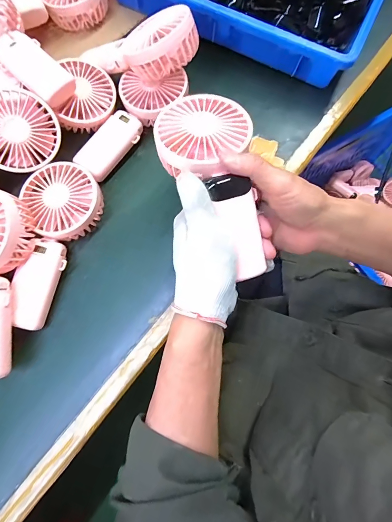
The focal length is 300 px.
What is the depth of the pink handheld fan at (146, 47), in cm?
36.5
